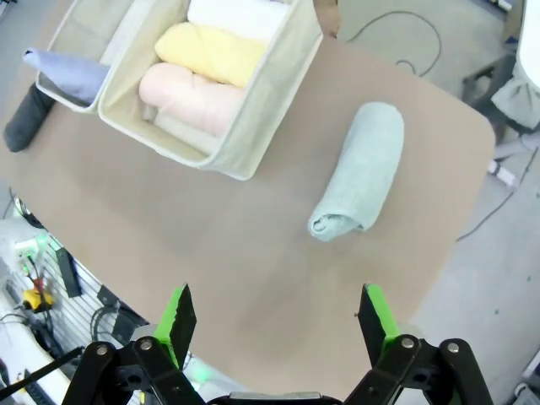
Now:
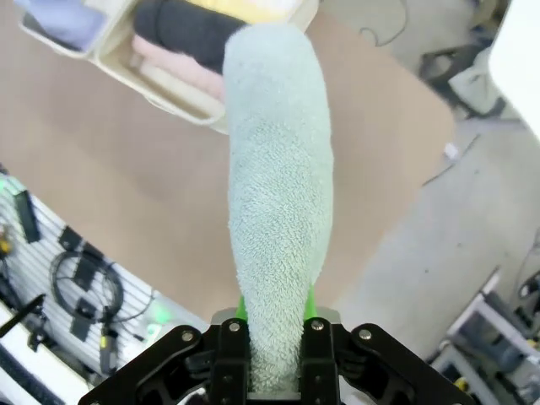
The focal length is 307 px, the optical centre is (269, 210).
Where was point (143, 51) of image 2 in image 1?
[151, 103]
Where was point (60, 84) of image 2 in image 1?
[85, 143]
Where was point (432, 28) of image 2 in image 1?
[467, 49]
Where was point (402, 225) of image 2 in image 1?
[466, 266]
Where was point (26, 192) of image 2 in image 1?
[65, 249]
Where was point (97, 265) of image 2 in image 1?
[135, 322]
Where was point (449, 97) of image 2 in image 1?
[493, 115]
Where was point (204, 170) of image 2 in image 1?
[224, 219]
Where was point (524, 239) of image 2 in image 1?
out of view
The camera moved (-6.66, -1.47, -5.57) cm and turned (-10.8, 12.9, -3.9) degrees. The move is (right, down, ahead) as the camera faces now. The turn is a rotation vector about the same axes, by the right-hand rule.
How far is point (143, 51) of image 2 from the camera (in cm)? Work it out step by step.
Same point in image 1: (151, 103)
Lens distortion: too large to triangulate
Depth by eye ≈ 41.4 cm
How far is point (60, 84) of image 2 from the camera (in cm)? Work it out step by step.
Same point in image 1: (85, 143)
Lens distortion: too large to triangulate
Depth by eye ≈ 47.4 cm
